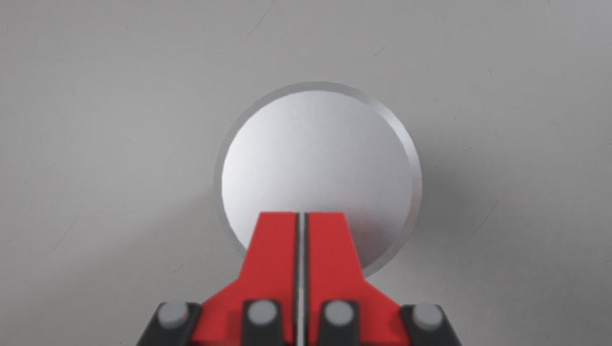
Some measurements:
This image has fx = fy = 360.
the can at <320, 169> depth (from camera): 0.110 m
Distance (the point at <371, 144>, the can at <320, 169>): 0.017 m
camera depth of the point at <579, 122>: 0.225 m
